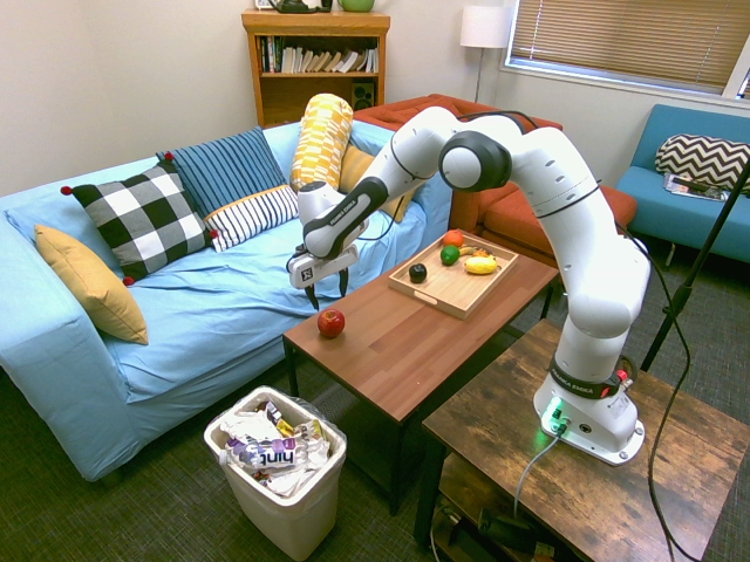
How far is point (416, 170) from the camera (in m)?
0.893
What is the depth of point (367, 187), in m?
0.921
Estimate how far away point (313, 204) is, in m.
1.094
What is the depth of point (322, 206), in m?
1.102
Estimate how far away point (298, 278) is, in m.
1.178
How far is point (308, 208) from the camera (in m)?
1.101
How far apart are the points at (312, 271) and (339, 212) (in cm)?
27.0
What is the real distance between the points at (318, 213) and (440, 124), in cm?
38.7
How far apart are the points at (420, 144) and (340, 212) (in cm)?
21.9
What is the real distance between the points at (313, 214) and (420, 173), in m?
0.316
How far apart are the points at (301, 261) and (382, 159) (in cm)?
37.1
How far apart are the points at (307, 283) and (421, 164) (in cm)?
47.5
